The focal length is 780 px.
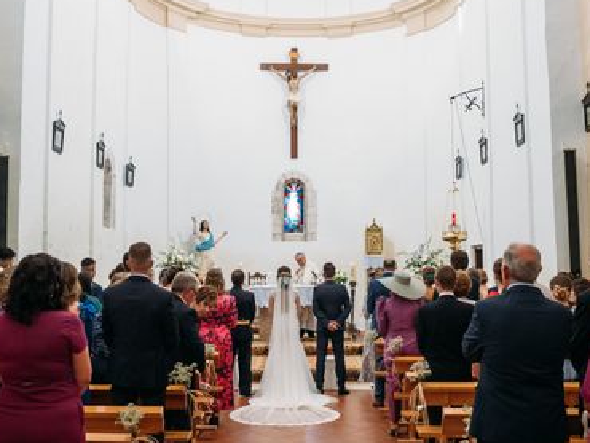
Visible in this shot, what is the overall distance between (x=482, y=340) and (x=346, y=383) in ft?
23.9

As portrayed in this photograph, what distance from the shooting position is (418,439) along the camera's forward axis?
23.0 ft

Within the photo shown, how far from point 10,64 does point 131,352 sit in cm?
488

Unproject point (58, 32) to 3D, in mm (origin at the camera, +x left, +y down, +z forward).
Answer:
(3089, -2464, 10036)

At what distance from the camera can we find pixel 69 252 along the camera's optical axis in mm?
10510

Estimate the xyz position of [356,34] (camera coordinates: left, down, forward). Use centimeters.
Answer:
(-137, -418, 1731)

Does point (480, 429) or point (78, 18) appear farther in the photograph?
point (78, 18)

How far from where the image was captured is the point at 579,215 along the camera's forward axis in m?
8.38

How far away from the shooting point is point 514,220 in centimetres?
1025

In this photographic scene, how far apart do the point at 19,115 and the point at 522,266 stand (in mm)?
6475

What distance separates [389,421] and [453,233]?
4.70m

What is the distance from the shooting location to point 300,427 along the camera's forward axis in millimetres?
7926

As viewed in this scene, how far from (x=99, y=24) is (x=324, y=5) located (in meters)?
6.77

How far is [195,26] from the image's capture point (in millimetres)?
16769

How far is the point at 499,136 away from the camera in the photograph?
11080 mm

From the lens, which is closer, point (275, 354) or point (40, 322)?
point (40, 322)

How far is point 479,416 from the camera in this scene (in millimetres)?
3833

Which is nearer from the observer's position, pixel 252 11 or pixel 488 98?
pixel 488 98

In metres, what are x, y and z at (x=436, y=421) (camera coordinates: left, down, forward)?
(-1.15, 1.63, 6.39)

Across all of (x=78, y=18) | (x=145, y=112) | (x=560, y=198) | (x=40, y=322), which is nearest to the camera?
(x=40, y=322)

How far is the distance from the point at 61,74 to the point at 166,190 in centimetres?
579

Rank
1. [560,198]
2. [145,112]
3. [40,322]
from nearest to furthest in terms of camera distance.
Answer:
1. [40,322]
2. [560,198]
3. [145,112]

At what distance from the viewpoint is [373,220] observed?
1665 cm
